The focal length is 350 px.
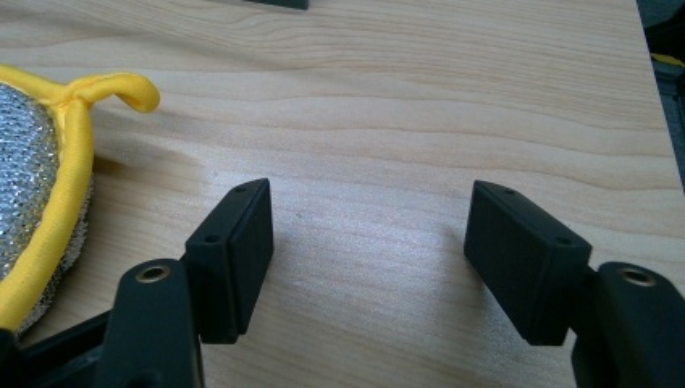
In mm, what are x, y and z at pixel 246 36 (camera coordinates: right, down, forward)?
(-42, -69, 154)

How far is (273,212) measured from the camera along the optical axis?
0.374 ft

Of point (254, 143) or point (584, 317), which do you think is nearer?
point (584, 317)

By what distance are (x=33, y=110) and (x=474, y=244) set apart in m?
0.132

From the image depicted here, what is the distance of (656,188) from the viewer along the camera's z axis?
11.9cm

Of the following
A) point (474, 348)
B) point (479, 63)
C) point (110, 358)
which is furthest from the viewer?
point (479, 63)

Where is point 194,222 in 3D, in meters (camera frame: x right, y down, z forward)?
(-0.047, 0.009, 0.112)

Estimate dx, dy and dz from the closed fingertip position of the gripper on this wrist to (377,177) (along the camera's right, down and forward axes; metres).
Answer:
(0.003, -0.012, 0.008)

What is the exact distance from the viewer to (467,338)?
9.6 centimetres

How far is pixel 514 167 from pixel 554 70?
56mm

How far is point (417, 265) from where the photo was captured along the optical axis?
4.17 inches

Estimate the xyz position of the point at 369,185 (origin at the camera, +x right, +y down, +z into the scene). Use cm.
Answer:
(0.9, -0.3, 11.9)

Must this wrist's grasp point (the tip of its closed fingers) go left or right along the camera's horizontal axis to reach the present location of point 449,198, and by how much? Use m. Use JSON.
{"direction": "right", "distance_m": 0.027}

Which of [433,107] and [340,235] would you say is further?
[433,107]

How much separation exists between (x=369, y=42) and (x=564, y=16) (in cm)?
9.4

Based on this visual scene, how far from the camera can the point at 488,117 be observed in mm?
134

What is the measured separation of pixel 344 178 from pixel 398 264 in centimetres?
3.4

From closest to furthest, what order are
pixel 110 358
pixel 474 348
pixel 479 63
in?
1. pixel 110 358
2. pixel 474 348
3. pixel 479 63

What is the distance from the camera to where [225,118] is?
0.132 metres

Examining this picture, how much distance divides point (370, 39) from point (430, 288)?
10.9 centimetres

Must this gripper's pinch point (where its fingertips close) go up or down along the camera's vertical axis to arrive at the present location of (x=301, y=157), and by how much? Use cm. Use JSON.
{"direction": "up", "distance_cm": 1.9}

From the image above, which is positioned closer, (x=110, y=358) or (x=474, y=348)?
(x=110, y=358)

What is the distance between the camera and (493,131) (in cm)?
13.0

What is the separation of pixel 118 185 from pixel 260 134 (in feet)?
0.167

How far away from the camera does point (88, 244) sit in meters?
0.109

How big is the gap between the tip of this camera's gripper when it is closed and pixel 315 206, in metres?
0.018

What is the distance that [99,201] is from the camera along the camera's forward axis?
0.116 meters
